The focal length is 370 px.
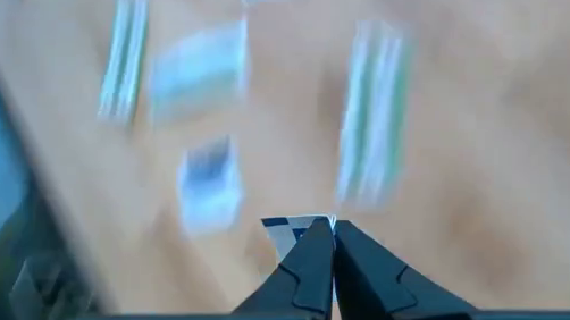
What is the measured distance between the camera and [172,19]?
29.3 centimetres

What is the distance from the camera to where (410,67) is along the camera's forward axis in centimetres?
21.7

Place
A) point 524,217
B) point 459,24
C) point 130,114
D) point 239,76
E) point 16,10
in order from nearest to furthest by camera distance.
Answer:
point 524,217 < point 459,24 < point 239,76 < point 130,114 < point 16,10

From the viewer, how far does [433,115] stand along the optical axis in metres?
0.209

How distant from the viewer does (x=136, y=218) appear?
0.295m

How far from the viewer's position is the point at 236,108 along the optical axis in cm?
26.4

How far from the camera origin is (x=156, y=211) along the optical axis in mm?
288

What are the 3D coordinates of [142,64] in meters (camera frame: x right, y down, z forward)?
(-0.114, -0.077, 0.303)

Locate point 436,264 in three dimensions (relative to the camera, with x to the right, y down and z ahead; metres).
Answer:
(0.086, 0.060, 0.203)

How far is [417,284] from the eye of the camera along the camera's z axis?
0.215 feet

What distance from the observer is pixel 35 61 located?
357 mm

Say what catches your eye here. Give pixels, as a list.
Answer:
- small white-and-blue packet (296,227)

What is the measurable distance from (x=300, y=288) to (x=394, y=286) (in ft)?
0.056

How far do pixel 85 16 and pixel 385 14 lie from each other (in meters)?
0.263

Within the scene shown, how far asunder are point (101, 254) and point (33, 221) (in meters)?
0.090

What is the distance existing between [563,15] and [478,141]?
0.077 m

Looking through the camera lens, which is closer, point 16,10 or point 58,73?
point 58,73

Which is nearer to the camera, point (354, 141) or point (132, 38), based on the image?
point (354, 141)
